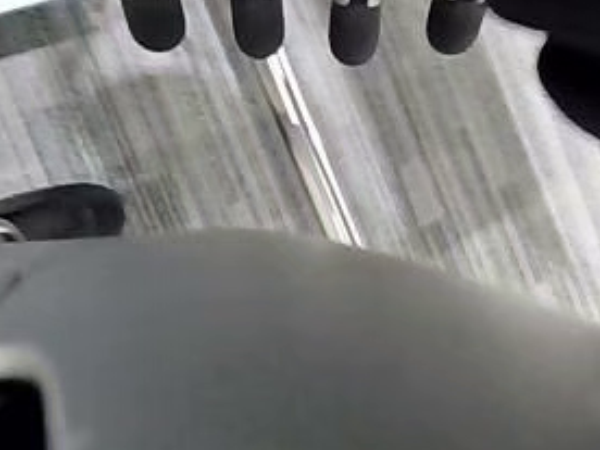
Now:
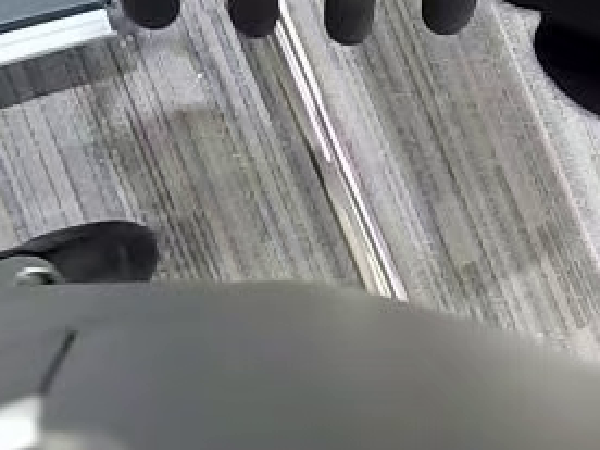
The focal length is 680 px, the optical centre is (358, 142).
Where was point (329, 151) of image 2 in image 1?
[295, 113]
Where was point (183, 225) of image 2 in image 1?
[150, 187]
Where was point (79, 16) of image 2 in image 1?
out of view
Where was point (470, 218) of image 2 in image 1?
[435, 179]
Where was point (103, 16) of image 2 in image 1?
out of view
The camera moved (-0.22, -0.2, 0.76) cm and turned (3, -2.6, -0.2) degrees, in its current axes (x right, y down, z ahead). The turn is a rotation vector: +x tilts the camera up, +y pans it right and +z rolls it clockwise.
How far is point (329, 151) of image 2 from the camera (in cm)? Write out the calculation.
Same point in image 1: (295, 113)
Lens distortion: small
Corrected for the turn = (295, 113) rotated by (-3, 2.6, 0.2) degrees = (326, 148)
Disparity in x = 326 - 329 = -3 px, too small to triangulate
Estimated depth ≈ 64.4 cm
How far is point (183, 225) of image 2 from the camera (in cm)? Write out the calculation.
Same point in image 1: (150, 187)
Lens distortion: small
Corrected for the turn = (150, 187) rotated by (-3, 2.6, 0.2) degrees = (182, 221)
Disparity in y = 221 - 225 = -4 px, too small to triangulate
Estimated depth ≈ 58.7 cm
